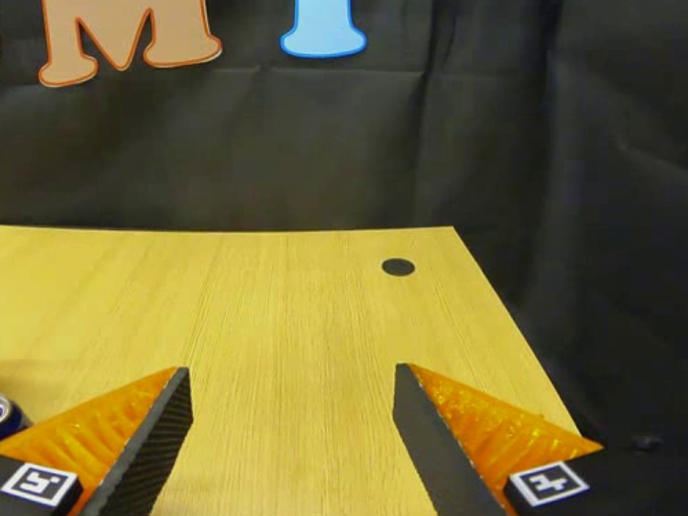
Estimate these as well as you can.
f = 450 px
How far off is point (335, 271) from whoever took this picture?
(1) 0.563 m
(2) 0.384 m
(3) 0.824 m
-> 3
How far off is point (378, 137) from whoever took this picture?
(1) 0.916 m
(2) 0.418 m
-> 1
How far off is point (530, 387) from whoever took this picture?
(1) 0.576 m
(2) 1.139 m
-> 1
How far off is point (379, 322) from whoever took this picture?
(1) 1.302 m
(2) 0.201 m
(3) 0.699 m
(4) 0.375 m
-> 3
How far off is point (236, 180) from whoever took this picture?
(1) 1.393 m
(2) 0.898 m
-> 2
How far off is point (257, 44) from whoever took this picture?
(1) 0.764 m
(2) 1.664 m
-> 1
